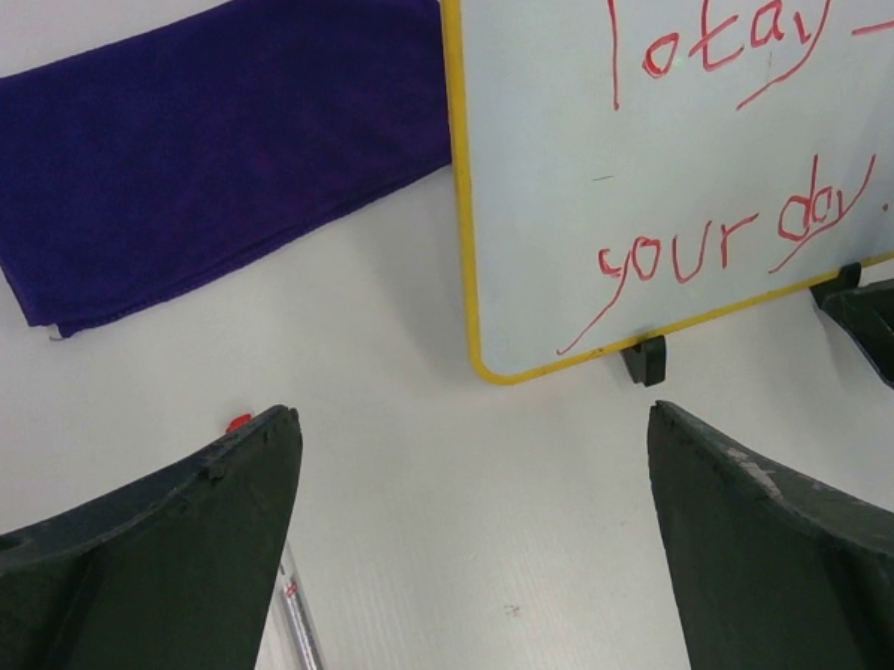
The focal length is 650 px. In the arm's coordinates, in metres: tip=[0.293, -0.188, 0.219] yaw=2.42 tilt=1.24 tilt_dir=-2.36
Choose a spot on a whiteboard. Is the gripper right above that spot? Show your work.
Whiteboard: at (718, 130)
Where the gripper would land: (403, 506)
Error right in the image ≈ 0.131 m
Error up in the image ≈ 0.161 m
Image right, in the arm's axes = (cos(yaw), sin(yaw)) = (cos(2.42), sin(2.42)) = (-0.751, 0.661)
Image up, in the arm's axes = (-sin(yaw), cos(yaw)) = (-0.661, -0.751)
Move = error right * image right + error up * image up = 0.131 * (-0.751, 0.661) + 0.161 * (-0.661, -0.751) = (-0.205, -0.034) m
New position = tip + move = (0.293, -0.188) + (-0.205, -0.034) = (0.088, -0.222) m
Length of the move = sqrt((-0.205)^2 + (-0.034)^2) = 0.208 m
Lined up (within 0.02 m)? 0.208 >= 0.02, so no
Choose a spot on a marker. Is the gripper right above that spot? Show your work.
Marker: at (300, 634)
Where the gripper would land: (403, 506)
Error right in the image ≈ -0.047 m
Error up in the image ≈ -0.061 m
Image right, in the arm's axes = (cos(yaw), sin(yaw)) = (cos(2.42), sin(2.42)) = (-0.751, 0.661)
Image up, in the arm's axes = (-sin(yaw), cos(yaw)) = (-0.661, -0.751)
Move = error right * image right + error up * image up = -0.047 * (-0.751, 0.661) + (-0.061) * (-0.661, -0.751) = (0.076, 0.015) m
New position = tip + move = (0.293, -0.188) + (0.076, 0.015) = (0.369, -0.173) m
Length of the move = sqrt(0.076^2 + 0.015^2) = 0.077 m
Lined up (within 0.02 m)? 0.077 >= 0.02, so no
